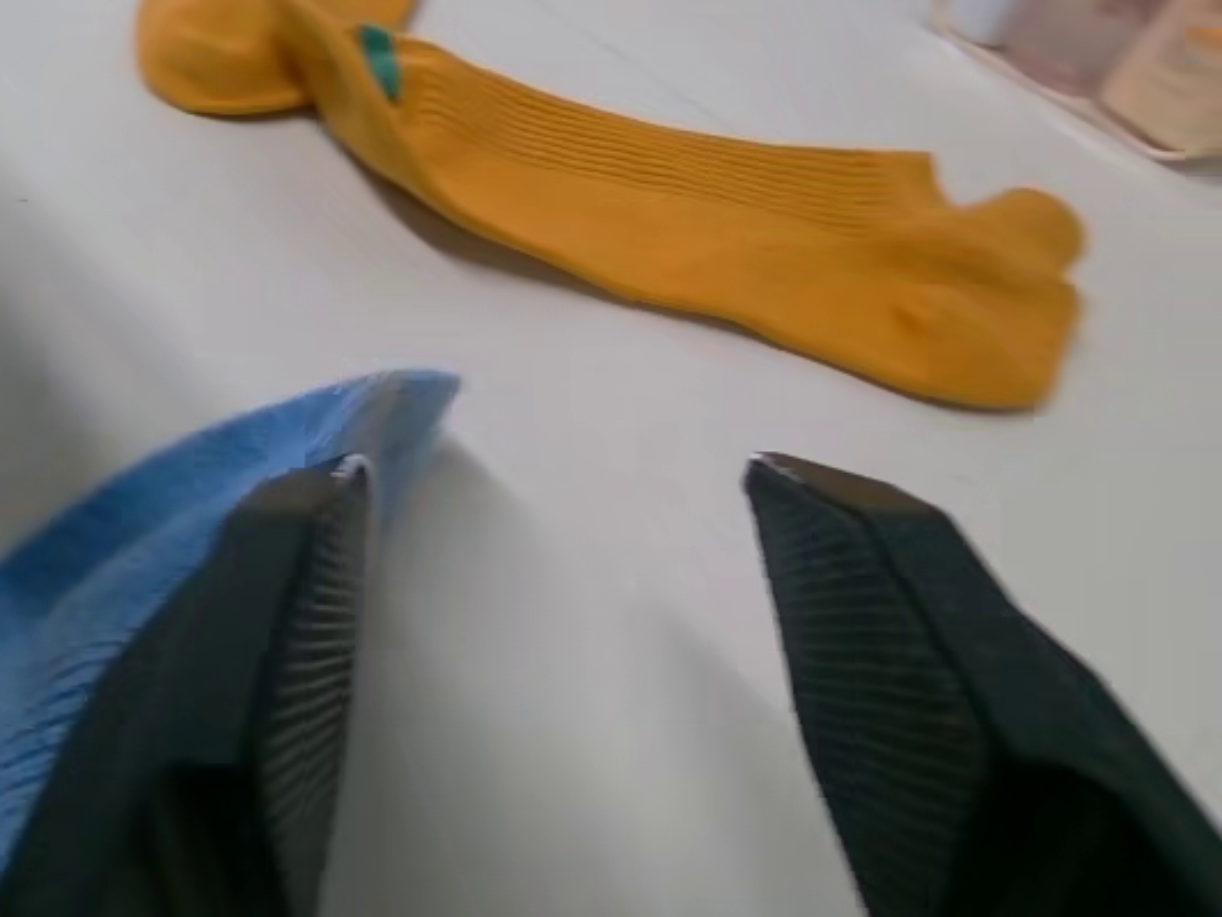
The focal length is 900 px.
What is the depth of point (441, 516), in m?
0.151
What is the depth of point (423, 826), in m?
0.118
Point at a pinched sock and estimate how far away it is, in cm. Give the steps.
Pixel: (837, 255)
Edge pixels: (300, 72), (1071, 324)
Apparent size = √((1071 - 300)² + (324 - 72)²) = 811 px
Physical size ≈ 19.9 cm
Depth = focal length × physical size / apparent size = 900 × 19.9 / 811 = 22.1 cm
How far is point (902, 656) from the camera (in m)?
0.068
